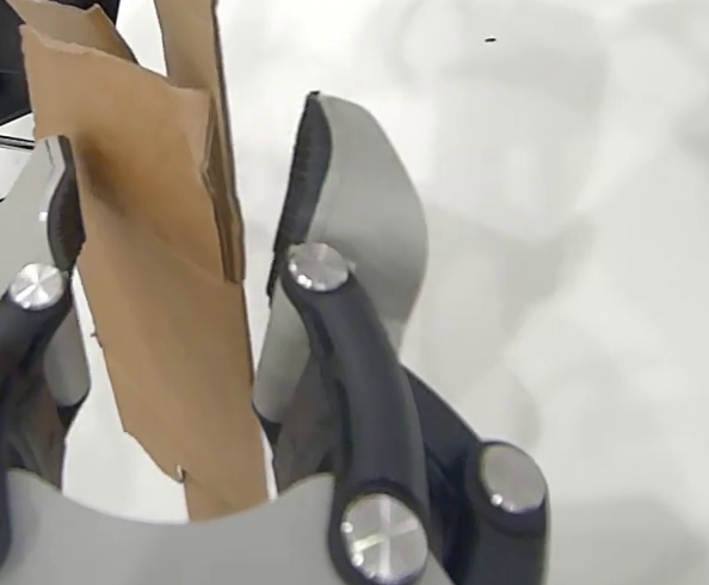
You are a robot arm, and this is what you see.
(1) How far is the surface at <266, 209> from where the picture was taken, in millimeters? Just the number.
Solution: 329
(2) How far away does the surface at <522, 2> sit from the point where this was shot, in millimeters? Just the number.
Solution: 287
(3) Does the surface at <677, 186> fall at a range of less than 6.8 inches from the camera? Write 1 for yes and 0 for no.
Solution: 0
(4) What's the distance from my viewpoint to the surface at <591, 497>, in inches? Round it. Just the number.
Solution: 10
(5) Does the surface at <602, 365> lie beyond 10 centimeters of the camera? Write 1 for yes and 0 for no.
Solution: 1
